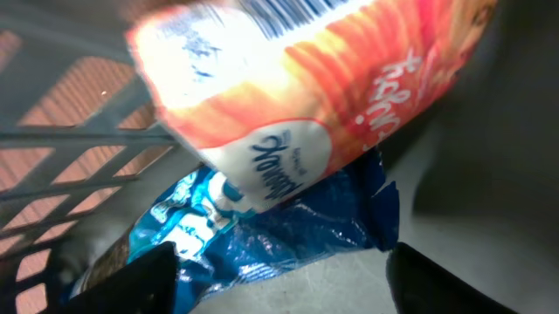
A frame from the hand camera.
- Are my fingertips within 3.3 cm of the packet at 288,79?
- No
